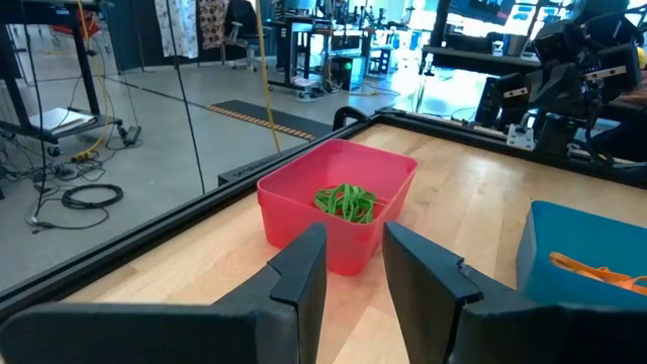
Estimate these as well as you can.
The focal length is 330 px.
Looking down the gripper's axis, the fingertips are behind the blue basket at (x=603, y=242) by 20 cm.
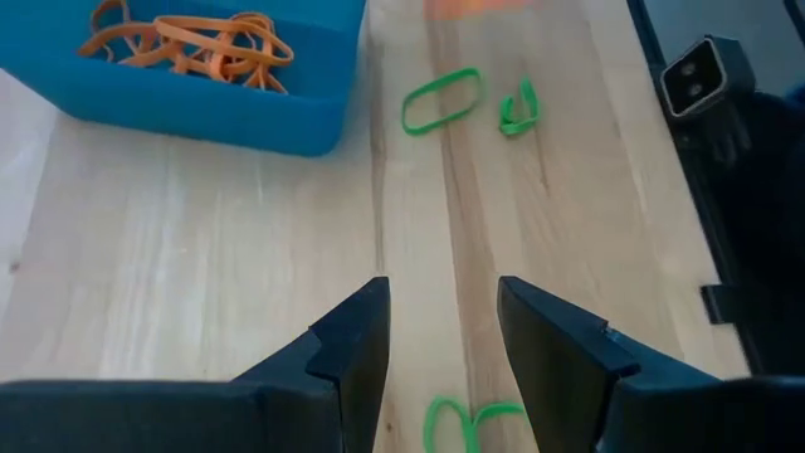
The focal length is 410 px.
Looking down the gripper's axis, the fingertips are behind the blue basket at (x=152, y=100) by 12 cm.
